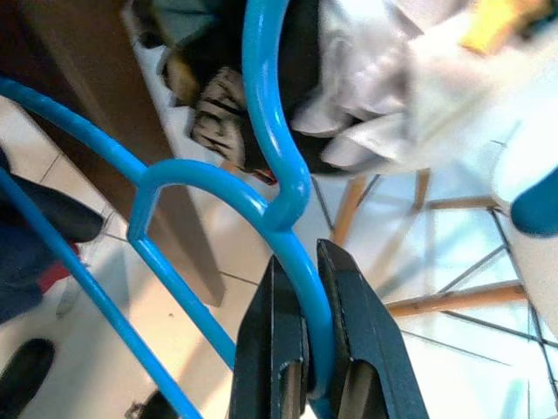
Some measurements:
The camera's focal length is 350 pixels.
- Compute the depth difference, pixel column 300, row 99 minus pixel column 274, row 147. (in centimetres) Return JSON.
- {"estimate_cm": 25.4}
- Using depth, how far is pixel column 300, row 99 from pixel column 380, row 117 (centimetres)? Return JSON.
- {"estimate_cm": 7.4}
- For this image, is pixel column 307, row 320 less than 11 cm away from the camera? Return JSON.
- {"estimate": true}
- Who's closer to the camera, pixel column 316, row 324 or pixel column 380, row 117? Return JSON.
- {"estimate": "pixel column 316, row 324"}
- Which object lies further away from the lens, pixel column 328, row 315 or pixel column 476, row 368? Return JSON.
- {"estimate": "pixel column 476, row 368"}
